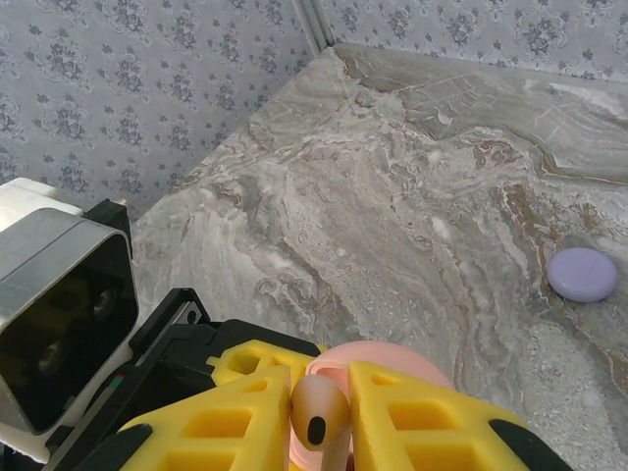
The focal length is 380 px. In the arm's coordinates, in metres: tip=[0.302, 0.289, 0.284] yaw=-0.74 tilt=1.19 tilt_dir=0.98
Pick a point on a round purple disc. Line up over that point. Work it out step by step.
Round purple disc: pixel (581, 274)
Where the gripper would land: (319, 380)
Error right in the picture ~ 0.148 m
Error up in the picture ~ 0.146 m
Picture right, in the arm's axes = (cos(yaw), sin(yaw)) = (cos(-0.74), sin(-0.74)) = (0.738, -0.674)
Picture up, in the arm's axes = (-sin(yaw), cos(yaw)) = (0.674, 0.738)
Move = error right * picture right + error up * picture up = 0.148 * (0.738, -0.674) + 0.146 * (0.674, 0.738) = (0.208, 0.008) m
Target = tip + move = (0.302, 0.289) + (0.208, 0.008) = (0.510, 0.297) m
Length of the move = sqrt(0.208**2 + 0.008**2) = 0.208 m
Lined up before moving (within 0.02 m)? 0.208 >= 0.02, so no
